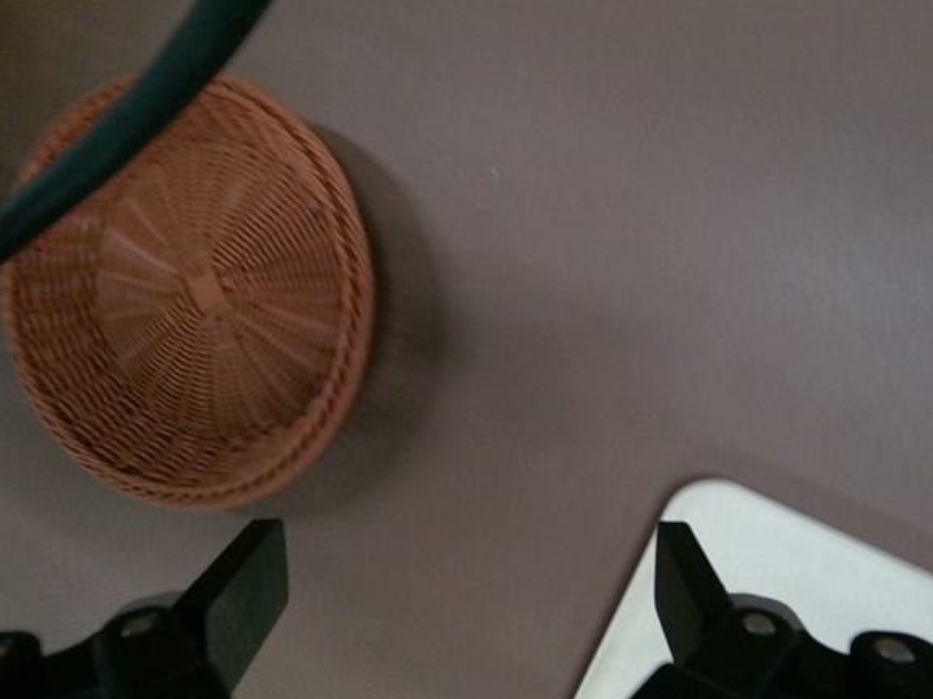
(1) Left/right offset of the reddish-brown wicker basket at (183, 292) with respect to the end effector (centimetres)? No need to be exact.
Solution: left 24 centimeters
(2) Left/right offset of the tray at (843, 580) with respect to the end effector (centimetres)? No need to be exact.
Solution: right 21 centimeters
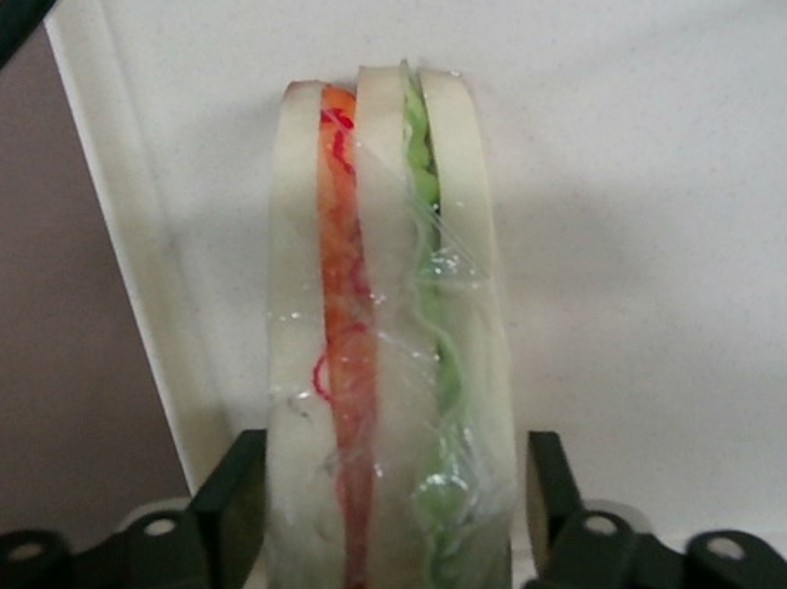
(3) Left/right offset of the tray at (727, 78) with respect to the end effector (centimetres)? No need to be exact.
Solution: right 8 centimeters
